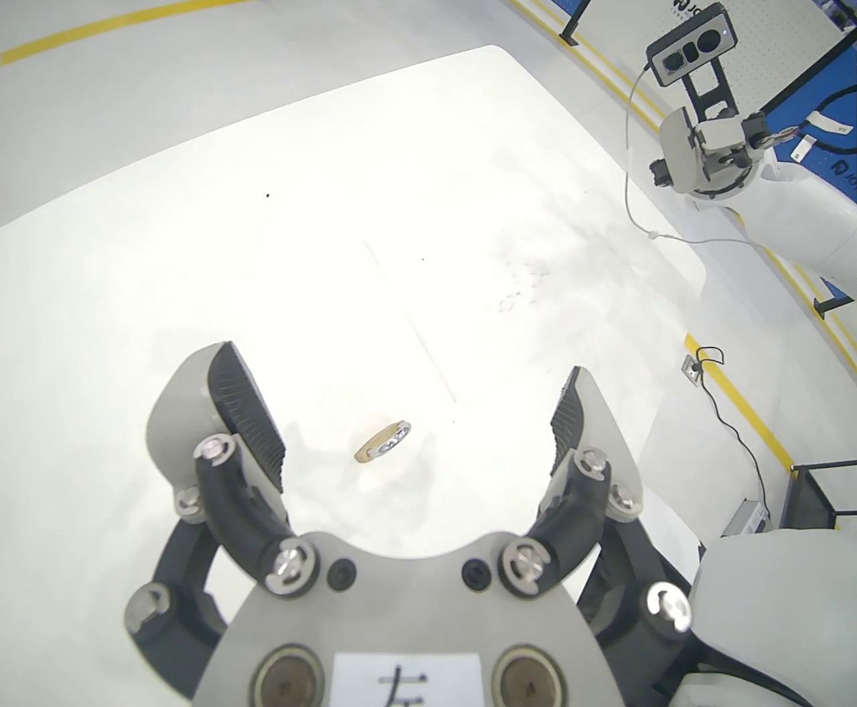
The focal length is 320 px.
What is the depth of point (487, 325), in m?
0.359
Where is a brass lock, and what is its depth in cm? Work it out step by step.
Location: (381, 442)
Edge pixels: (357, 461), (408, 423)
Size in pixels = sqrt((408 - 357)^2 + (461 - 423)^2) = 64 px
Physical size ≈ 5.6 cm
Depth = focal length * physical size / size in pixels = 320 * 5.6 / 64 = 28.0 cm
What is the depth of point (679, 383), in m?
1.459
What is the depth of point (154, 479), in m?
0.218
